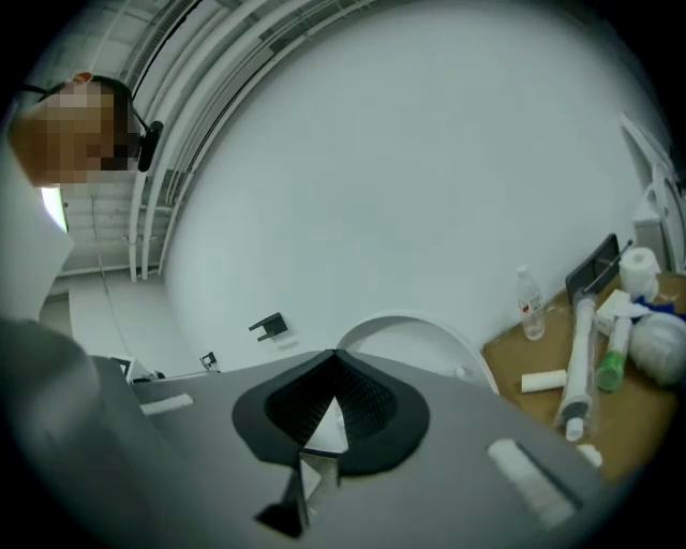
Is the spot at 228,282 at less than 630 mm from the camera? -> No
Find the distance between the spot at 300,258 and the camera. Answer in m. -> 0.646 m
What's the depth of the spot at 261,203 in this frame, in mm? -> 706 mm
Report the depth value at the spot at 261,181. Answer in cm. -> 69.6 cm
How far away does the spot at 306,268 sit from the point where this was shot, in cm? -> 64.1 cm
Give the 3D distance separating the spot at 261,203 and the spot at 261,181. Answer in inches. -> 4.5 in
